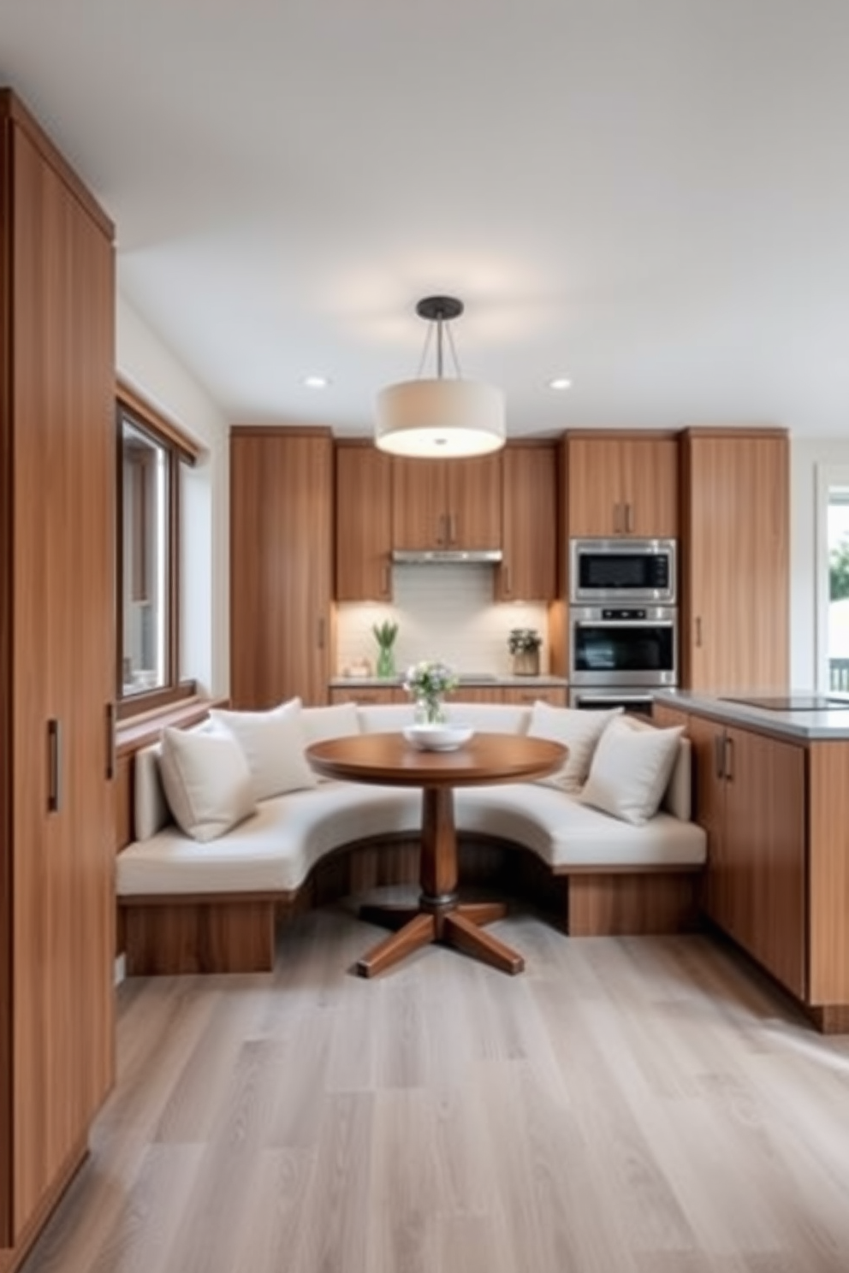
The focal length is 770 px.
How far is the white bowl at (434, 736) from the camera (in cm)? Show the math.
Edge pixels: (403, 733), (473, 736)
Real size ~ 27.5 cm
Size in the image = sqrt((473 - 403)**2 + (736 - 733)**2) = 70 px
Distance from the camera = focal length * real size / size in the image = 770 * 27.5 / 70 = 302.5 cm
